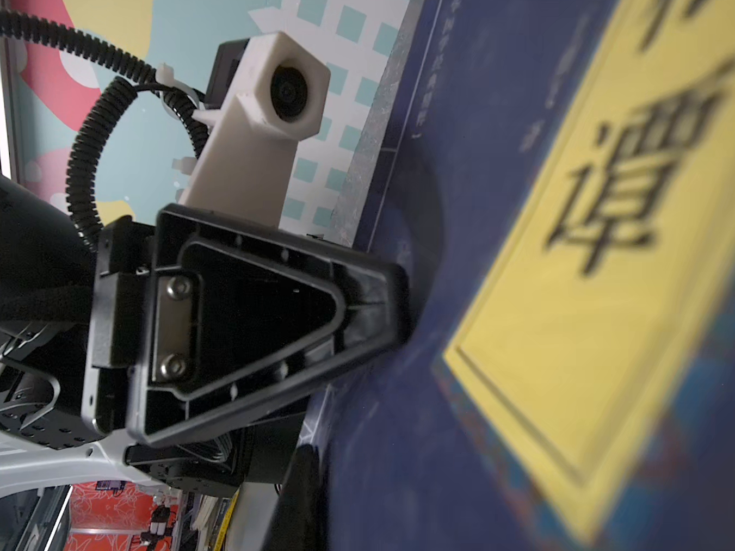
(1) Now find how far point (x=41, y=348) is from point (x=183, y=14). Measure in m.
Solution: 0.386
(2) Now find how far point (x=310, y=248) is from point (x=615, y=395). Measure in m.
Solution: 0.059
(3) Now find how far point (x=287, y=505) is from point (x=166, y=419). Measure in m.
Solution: 0.045
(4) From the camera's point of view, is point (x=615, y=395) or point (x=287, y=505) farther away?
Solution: point (x=287, y=505)
